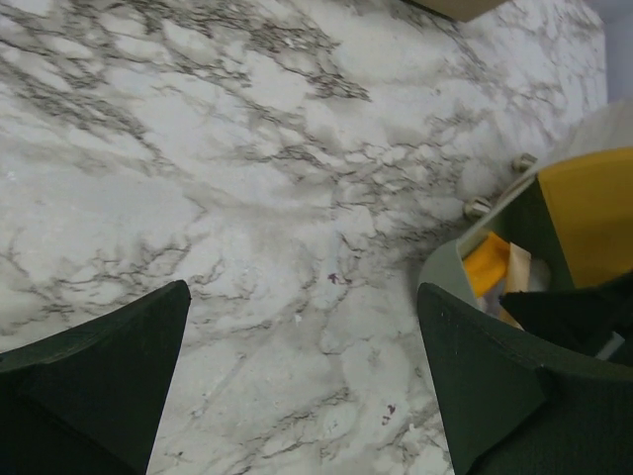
Comparing the surface at [414, 315] and the surface at [26, 330], the more distant object is the surface at [414, 315].
The surface at [565, 278] lies at roughly 37.0 centimeters from the camera.
Between the orange tube at [484, 262] and the surface at [457, 131], the one closer to the camera is the orange tube at [484, 262].
